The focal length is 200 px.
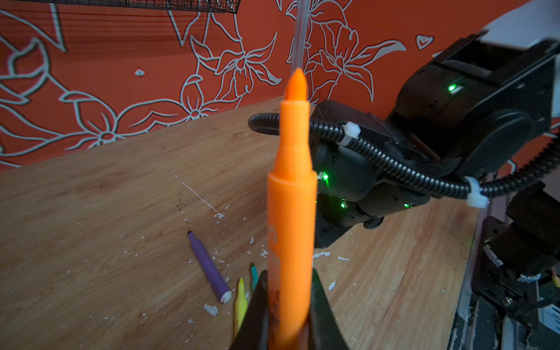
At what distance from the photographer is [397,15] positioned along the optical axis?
566mm

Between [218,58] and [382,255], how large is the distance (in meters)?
0.641

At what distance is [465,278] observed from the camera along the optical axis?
307 mm

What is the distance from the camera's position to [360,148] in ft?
0.436

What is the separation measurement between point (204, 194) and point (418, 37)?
2.242ft

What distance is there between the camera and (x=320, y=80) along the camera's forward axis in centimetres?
82.8

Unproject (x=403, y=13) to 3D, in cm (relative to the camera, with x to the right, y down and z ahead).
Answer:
(34.0, -41.3, 55.4)

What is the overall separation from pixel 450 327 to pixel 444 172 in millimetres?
243

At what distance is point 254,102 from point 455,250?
0.713m

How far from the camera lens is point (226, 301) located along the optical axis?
251 millimetres

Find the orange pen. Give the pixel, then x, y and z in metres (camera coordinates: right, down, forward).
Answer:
[292,212], at (0.003, 0.012, 0.060)

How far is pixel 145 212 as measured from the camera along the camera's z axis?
1.135 ft

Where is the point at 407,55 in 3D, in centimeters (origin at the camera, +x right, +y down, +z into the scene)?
(36.8, -31.6, 58.0)

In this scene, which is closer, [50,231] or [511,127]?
[511,127]

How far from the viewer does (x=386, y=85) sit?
65.0cm

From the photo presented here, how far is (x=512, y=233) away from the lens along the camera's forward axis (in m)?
0.311

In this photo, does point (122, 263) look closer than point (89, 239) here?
Yes

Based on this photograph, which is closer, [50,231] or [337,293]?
[337,293]
